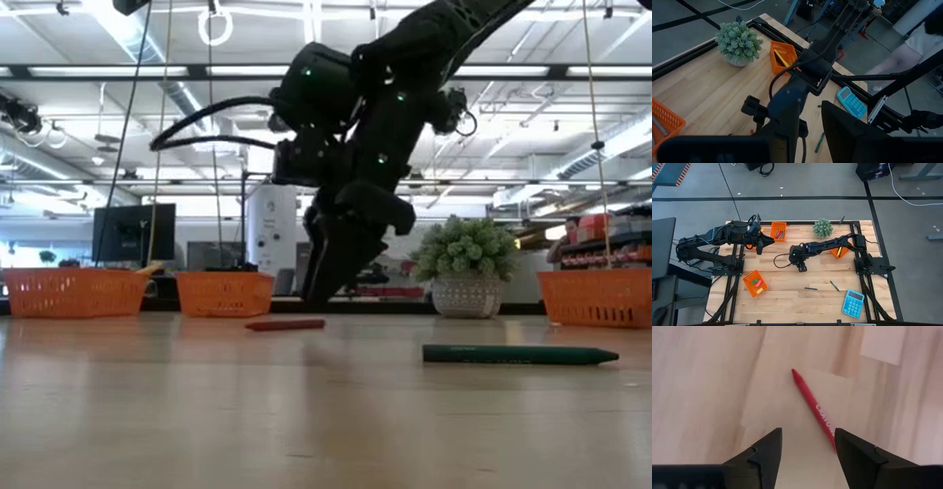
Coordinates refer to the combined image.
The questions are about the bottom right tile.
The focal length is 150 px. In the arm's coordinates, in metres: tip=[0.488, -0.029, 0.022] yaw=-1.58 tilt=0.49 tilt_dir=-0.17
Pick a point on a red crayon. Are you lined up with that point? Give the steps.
Red crayon: at (814, 408)
Spot straight below the gripper: (806, 431)
Offset right in the picture ≈ 0.008 m
Offset up in the picture ≈ 0.021 m
Picture right, in the arm's axes = (cos(yaw), sin(yaw)) = (cos(-1.58), sin(-1.58)) = (-0.009, -1.000)
Picture up, in the arm's axes = (-sin(yaw), cos(yaw)) = (1.000, -0.009)
Move = offset right × picture right + offset up × picture up = 0.008 × (-0.009, -1.000) + 0.021 × (1.000, -0.009) = (0.021, -0.008) m
Target = tip + move = (0.488, -0.029) + (0.021, -0.008) = (0.509, -0.037) m
Distance to move = √(0.021² + (-0.008)²) = 0.022 m
Lined up (within 0.02 m)? 0.022 ≥ 0.02, so no
